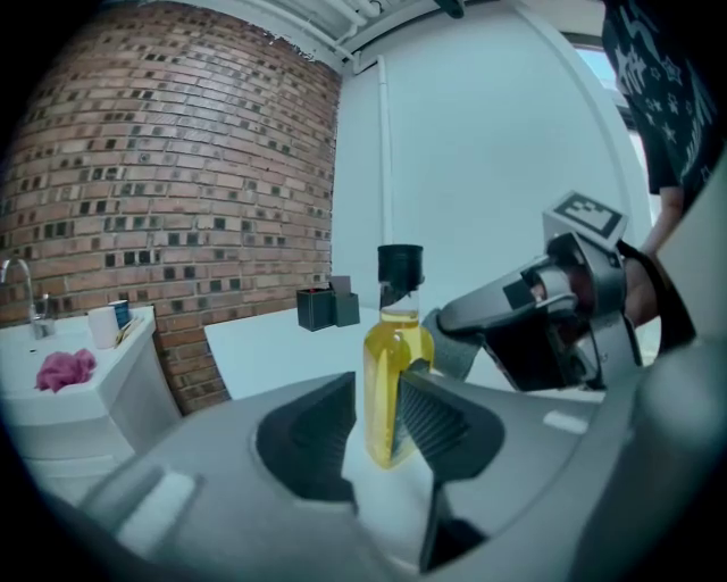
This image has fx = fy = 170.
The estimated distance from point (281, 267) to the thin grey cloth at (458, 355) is 0.791 meters.
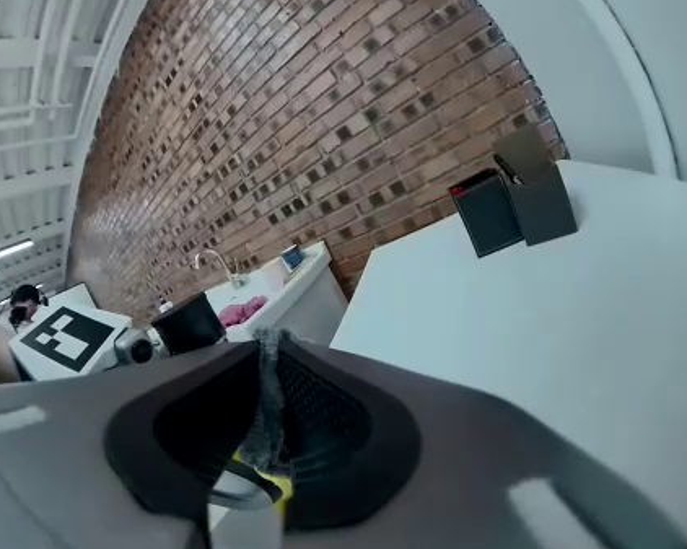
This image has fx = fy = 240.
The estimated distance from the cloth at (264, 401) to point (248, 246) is 1.036 meters.
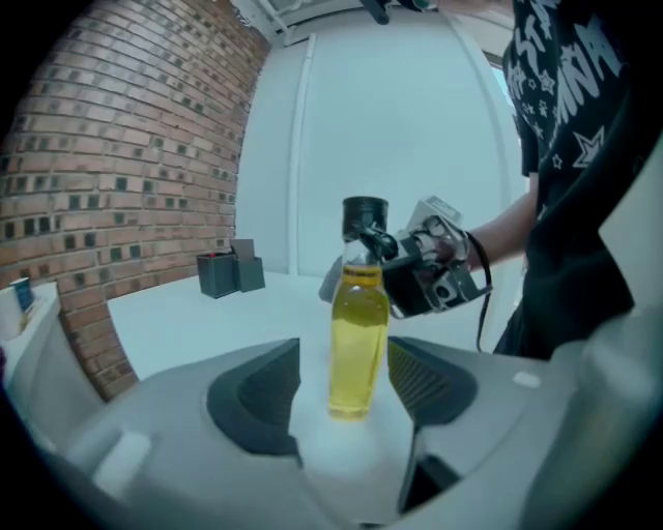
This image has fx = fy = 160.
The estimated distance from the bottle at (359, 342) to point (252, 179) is 0.893 meters.
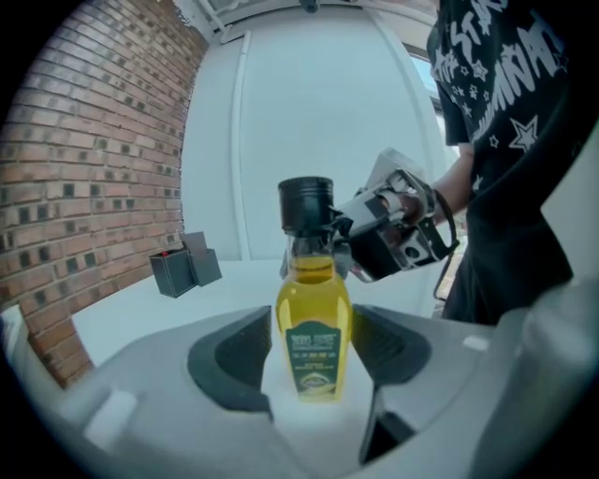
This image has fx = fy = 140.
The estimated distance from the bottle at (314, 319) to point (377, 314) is 0.036 meters.
